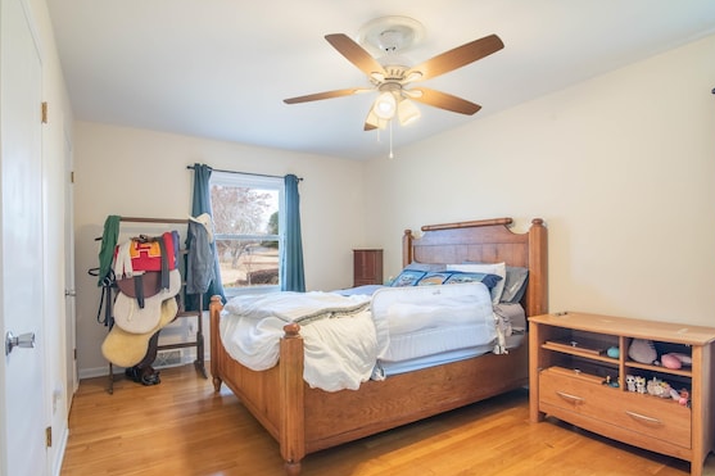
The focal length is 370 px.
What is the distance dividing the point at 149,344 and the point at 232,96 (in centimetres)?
229

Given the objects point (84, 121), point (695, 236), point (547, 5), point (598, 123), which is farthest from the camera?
point (84, 121)

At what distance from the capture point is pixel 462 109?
97.3 inches

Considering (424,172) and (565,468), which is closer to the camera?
(565,468)

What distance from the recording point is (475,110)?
8.18 ft

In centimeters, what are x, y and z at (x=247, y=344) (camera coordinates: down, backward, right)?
(63, -215, -66)

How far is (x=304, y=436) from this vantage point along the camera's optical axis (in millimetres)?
1901

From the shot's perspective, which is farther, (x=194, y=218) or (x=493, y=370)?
(x=194, y=218)

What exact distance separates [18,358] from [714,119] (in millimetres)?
3584

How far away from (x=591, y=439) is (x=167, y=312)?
3.39 metres

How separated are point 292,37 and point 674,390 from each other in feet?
9.74

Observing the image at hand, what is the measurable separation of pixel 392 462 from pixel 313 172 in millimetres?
3566

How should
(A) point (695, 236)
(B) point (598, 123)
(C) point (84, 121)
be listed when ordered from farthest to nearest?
(C) point (84, 121)
(B) point (598, 123)
(A) point (695, 236)

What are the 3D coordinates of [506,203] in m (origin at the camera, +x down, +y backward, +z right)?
(-0.31, -3.40, 1.32)

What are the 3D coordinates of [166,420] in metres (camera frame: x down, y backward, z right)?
(1.29, -2.51, -1.35)

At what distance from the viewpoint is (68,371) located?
268cm

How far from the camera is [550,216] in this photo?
3.10 metres

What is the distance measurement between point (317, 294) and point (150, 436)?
1.44 m

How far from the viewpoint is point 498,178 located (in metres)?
3.47

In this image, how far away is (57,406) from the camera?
6.34 ft

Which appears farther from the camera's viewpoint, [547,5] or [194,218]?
[194,218]

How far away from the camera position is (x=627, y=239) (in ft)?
8.73

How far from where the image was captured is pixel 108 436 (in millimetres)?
2254
